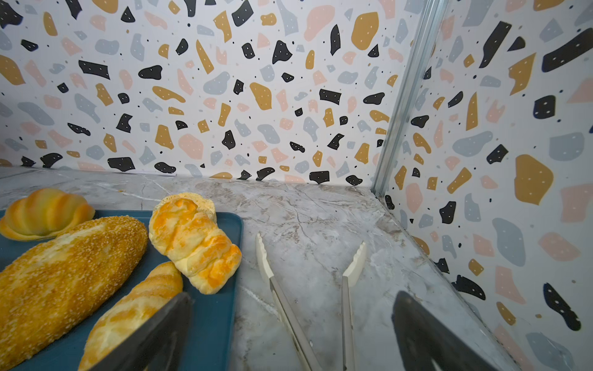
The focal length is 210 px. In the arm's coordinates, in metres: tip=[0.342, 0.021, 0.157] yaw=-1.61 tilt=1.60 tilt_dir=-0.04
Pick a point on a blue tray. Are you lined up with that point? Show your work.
Blue tray: at (207, 353)
Where the gripper would land if it went straight down: below the image
Offset right in the image ≈ -0.064 m
Offset up in the image ≈ 0.051 m
Image right, in the arm's axes = (cos(yaw), sin(yaw)) = (cos(-1.61), sin(-1.61)) = (-0.039, -0.999)
Image up, in the arm's axes = (-sin(yaw), cos(yaw)) = (0.999, -0.039)
Move = offset right · image right + offset up · image up = -0.064 · (-0.039, -0.999) + 0.051 · (0.999, -0.039) = (0.053, 0.062) m
Goal = tip + move = (0.342, 0.021) + (0.053, 0.062) = (0.395, 0.083) m
Length of the move = √(0.053² + 0.062²) = 0.082 m
Lined up (within 0.02 m)? 0.082 ≥ 0.02, so no
